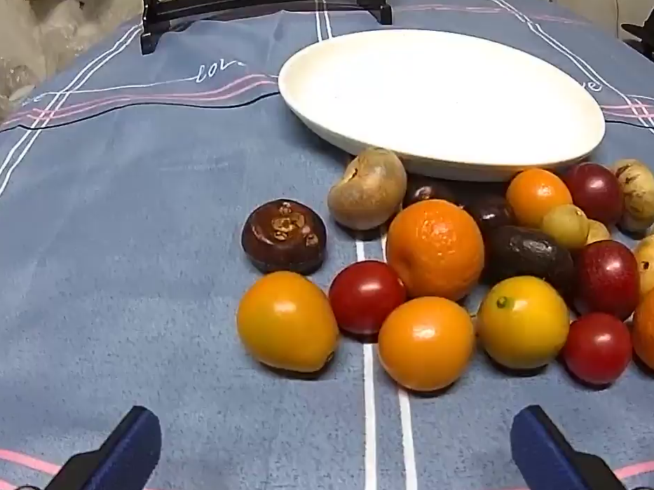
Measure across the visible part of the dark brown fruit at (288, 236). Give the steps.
True span ≈ 4.1 cm
Opposite edges: (241, 234), (326, 239)
Apparent span = √((326 − 241)² + (239 − 234)²) = 85 px
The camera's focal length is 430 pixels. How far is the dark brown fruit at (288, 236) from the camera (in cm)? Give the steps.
Distance = focal length × true span ÷ apparent span = 430 × 4.1 ÷ 85 = 20.7 cm
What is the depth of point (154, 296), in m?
0.202
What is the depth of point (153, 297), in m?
0.202
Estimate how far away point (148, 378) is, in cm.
17.0
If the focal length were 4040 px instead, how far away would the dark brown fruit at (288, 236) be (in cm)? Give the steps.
Distance = focal length × true span ÷ apparent span = 4040 × 4.1 ÷ 85 = 194.9 cm
